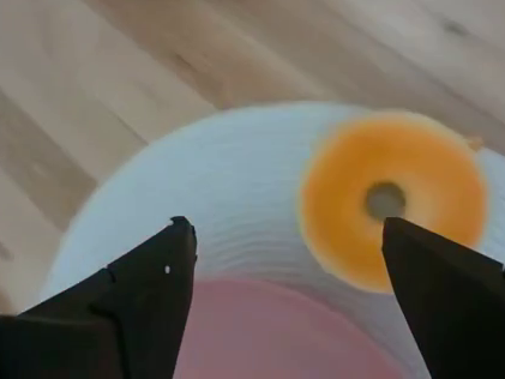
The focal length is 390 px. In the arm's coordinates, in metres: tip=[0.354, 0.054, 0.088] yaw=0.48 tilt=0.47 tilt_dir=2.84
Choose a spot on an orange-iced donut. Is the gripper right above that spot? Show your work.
Orange-iced donut: pixel (392, 200)
Where the gripper would land: (328, 202)
Offset right in the image ≈ 0.028 m
Offset up in the image ≈ 0.001 m
Image right, in the arm's axes = (cos(yaw), sin(yaw)) = (cos(0.48), sin(0.48)) = (0.887, 0.462)
Image up, in the arm's axes = (-sin(yaw), cos(yaw)) = (-0.462, 0.887)
Move = offset right · image right + offset up · image up = 0.028 · (0.887, 0.462) + 0.001 · (-0.462, 0.887) = (0.024, 0.014) m
New position = tip + move = (0.354, 0.054) + (0.024, 0.014) = (0.378, 0.068) m
Length of the move = √(0.024² + 0.014²) = 0.028 m
Lined up (within 0.02 m)? 0.028 ≥ 0.02, so no
